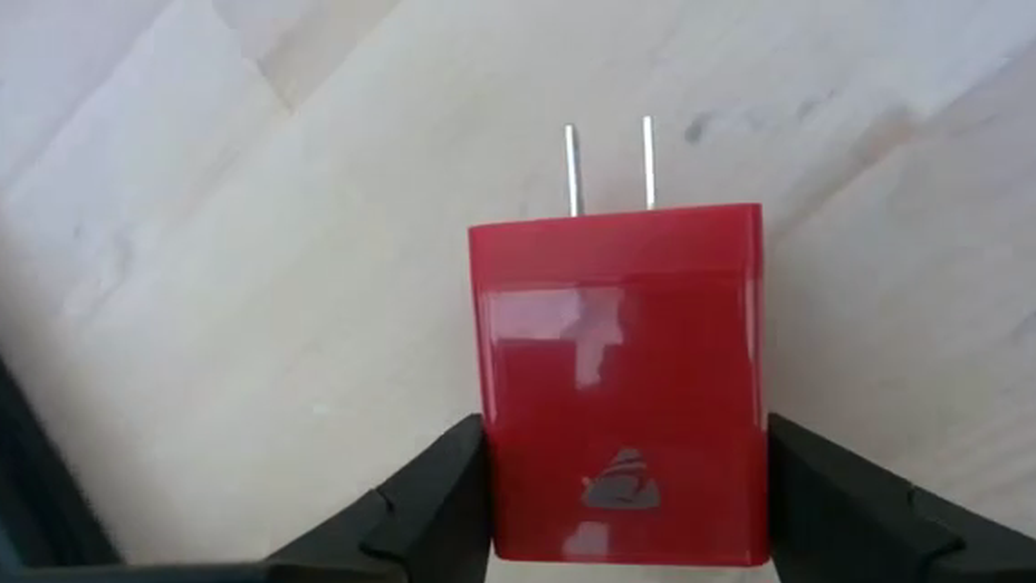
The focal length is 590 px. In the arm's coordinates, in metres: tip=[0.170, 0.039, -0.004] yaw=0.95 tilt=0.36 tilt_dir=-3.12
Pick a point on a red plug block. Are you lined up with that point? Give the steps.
Red plug block: pixel (618, 408)
Where the gripper would land: (618, 434)
Error right in the image ≈ 0.003 m
Error up in the image ≈ 0.010 m
Image right, in the arm's axes = (cos(yaw), sin(yaw)) = (cos(0.95), sin(0.95)) = (0.582, 0.813)
Image up, in the arm's axes = (-sin(yaw), cos(yaw)) = (-0.813, 0.582)
Move = error right × image right + error up × image up = 0.003 × (0.582, 0.813) + 0.010 × (-0.813, 0.582) = (-0.006, 0.008) m
Target = tip + move = (0.170, 0.039) + (-0.006, 0.008) = (0.164, 0.047) m
Distance to move = √((-0.006)² + 0.008²) = 0.010 m
Lined up (within 0.02 m)? 0.010 < 0.02, so yes
